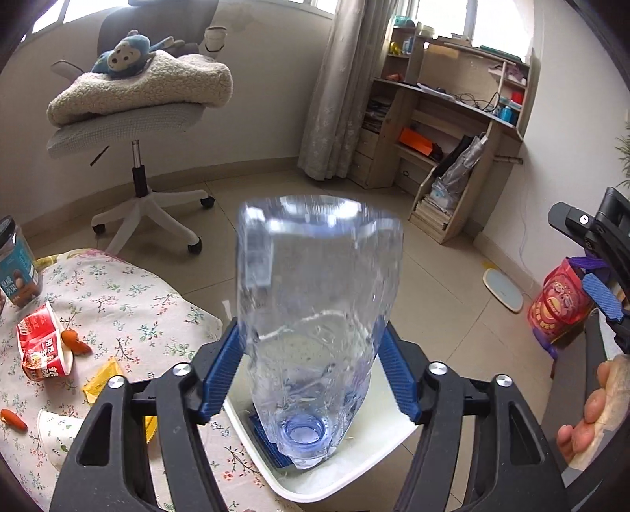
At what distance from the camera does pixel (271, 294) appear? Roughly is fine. 0.09 m
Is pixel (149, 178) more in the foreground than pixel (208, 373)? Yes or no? no
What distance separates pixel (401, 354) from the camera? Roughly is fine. 0.08 m
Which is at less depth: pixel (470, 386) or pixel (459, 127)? pixel (470, 386)
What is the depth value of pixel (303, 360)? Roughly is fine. 0.10 m
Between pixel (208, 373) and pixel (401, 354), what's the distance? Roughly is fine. 0.07 m
